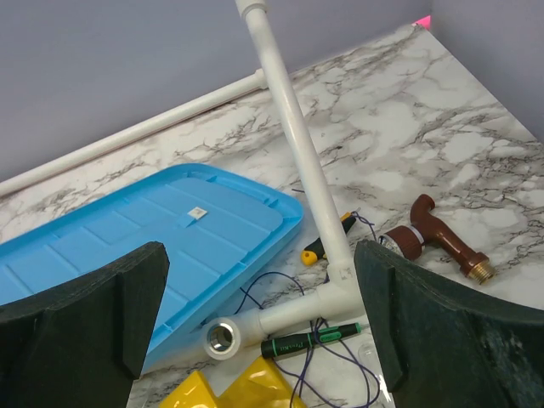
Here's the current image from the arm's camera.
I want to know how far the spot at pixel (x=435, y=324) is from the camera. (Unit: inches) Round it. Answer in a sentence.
The depth of the spot at pixel (x=435, y=324) is 3 in.
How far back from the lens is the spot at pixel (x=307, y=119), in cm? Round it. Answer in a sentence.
The range from the camera to the spot at pixel (x=307, y=119) is 51 cm.
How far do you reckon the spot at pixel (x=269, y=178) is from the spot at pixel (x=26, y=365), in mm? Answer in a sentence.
distance from the spot at pixel (x=269, y=178) to the spot at pixel (x=26, y=365) is roughly 413 mm
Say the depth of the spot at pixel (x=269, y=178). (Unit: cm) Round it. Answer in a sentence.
Measured from the camera, the spot at pixel (x=269, y=178) is 47 cm away.
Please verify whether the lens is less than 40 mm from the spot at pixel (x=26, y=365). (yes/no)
no
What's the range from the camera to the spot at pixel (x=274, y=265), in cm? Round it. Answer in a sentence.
In this image, the depth of the spot at pixel (x=274, y=265) is roughly 39 cm.
